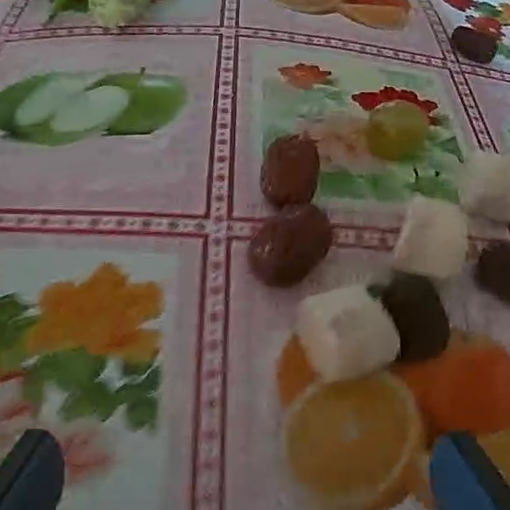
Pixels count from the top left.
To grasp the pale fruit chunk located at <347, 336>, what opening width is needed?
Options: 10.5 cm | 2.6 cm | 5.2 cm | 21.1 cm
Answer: 2.6 cm
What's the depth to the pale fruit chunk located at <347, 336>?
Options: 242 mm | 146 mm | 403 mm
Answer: 146 mm
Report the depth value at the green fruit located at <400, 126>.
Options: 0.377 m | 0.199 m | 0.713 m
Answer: 0.199 m
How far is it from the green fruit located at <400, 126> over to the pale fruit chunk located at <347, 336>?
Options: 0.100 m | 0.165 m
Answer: 0.100 m
